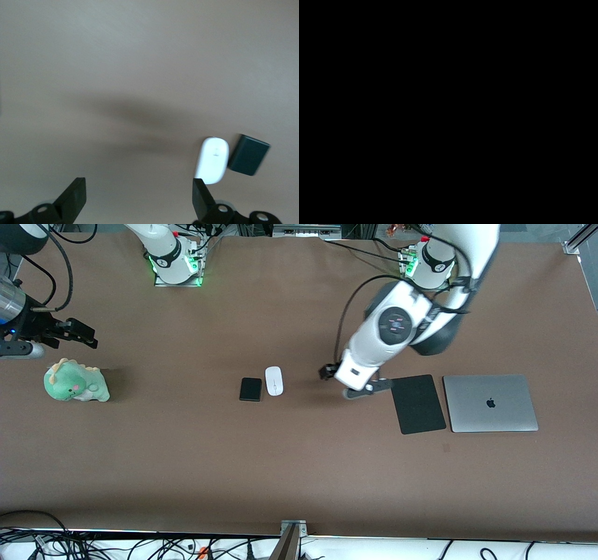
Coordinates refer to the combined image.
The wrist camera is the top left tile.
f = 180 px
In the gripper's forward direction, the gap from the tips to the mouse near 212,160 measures 0.209 m.
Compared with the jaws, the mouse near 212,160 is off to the right.
